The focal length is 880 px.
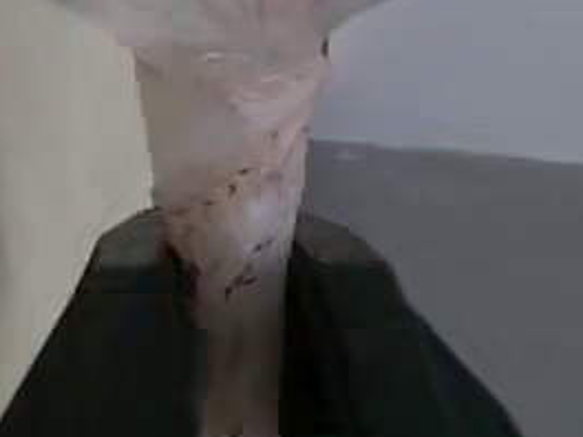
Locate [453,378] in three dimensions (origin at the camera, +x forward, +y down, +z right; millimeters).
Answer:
(74, 13, 12)

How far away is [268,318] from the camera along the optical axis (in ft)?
0.28

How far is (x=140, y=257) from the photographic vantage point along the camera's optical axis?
0.08 meters

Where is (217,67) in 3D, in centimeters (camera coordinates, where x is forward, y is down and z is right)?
(7.4, -1.3, -0.6)

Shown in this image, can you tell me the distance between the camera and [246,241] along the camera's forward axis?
0.264ft

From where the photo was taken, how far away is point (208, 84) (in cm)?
7.5

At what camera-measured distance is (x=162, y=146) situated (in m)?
0.08

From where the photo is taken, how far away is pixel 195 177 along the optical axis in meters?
0.08

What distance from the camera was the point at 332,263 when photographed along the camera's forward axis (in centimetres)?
8.0

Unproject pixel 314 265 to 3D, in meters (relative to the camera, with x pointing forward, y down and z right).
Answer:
(0.080, 0.004, 0.002)

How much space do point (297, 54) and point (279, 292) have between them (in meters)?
0.02

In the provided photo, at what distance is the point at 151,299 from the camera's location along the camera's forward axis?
0.242 feet

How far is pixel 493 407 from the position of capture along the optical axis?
0.244ft
